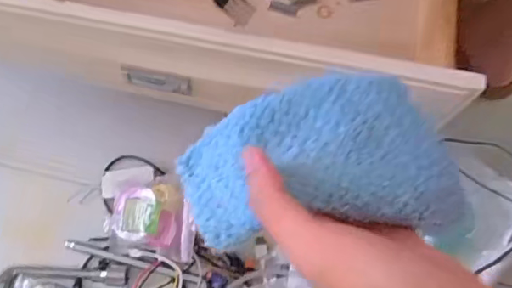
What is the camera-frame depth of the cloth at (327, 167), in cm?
25.2
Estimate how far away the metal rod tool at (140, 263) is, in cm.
59.8
